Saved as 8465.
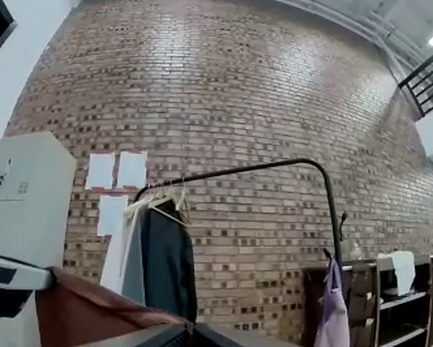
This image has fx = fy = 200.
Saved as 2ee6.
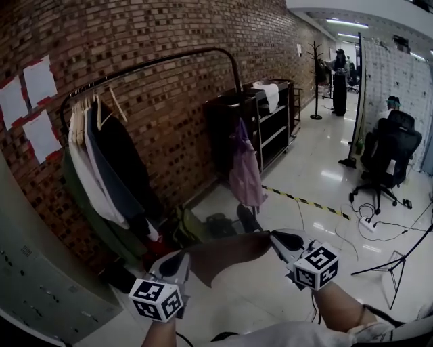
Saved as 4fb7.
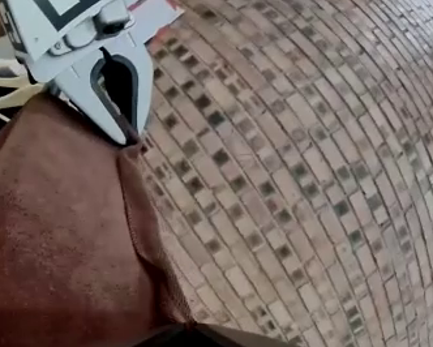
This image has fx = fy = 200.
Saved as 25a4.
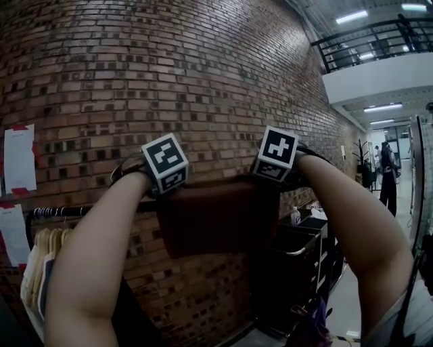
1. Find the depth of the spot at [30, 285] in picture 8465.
The spot at [30, 285] in picture 8465 lies at roughly 0.15 meters from the camera.
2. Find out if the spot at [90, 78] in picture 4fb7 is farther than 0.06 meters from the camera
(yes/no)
yes
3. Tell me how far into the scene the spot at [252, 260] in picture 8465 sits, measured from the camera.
The distance from the camera to the spot at [252, 260] in picture 8465 is 1.31 meters.
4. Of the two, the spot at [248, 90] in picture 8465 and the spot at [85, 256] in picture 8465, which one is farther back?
Between the spot at [85, 256] in picture 8465 and the spot at [248, 90] in picture 8465, the one that lies farther from the camera is the spot at [248, 90] in picture 8465.
